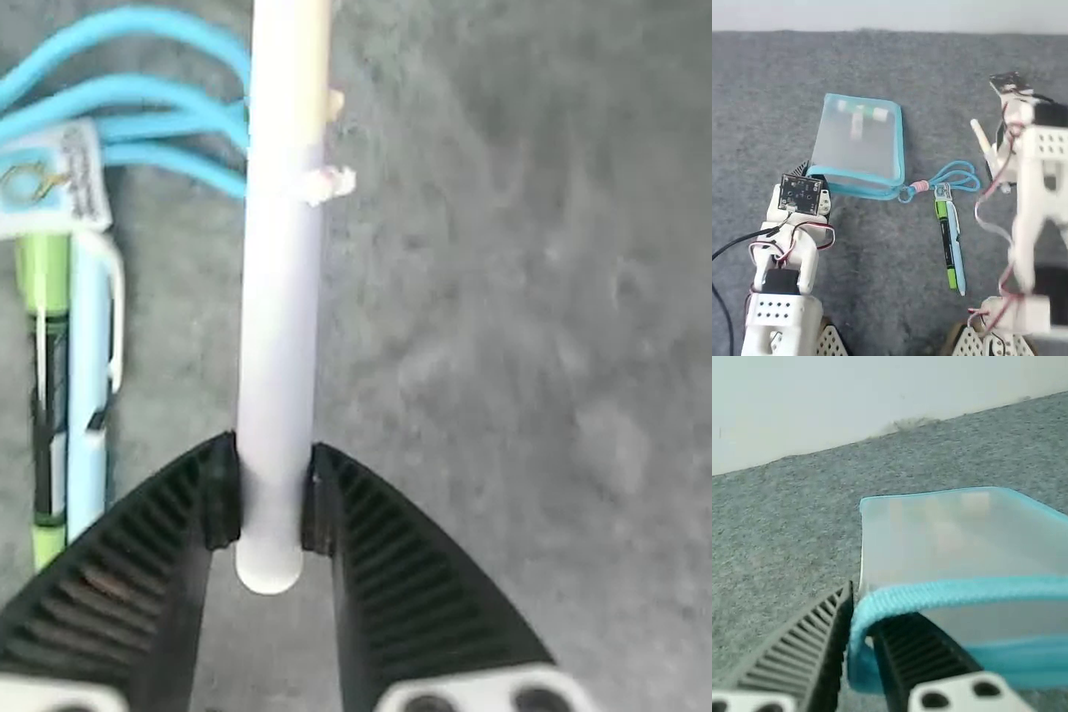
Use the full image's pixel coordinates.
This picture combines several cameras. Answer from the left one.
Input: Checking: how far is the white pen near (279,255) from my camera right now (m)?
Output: Around 0.118 metres.
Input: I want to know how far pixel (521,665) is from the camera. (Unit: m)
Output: Estimated at 0.083 metres.
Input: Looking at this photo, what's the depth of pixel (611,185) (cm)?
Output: Depth: 20.0 centimetres.
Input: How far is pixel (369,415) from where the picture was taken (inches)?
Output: I'd estimate 8.8 inches.
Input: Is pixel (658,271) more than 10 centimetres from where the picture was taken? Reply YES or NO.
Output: YES
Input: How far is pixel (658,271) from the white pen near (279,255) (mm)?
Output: Approximately 136 millimetres.
